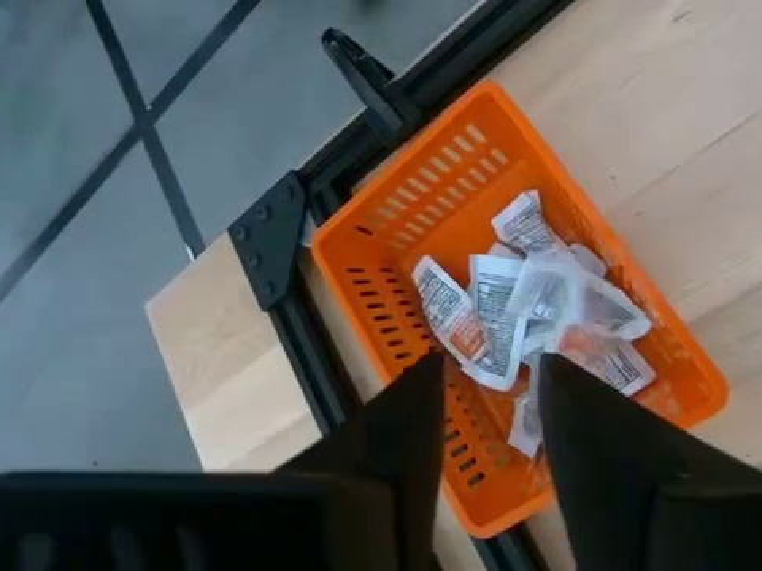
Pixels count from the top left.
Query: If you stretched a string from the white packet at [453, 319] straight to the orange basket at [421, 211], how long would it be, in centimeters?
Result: 6 cm
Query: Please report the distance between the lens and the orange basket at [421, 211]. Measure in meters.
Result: 0.26 m
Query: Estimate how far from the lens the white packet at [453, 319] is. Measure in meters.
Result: 0.26 m
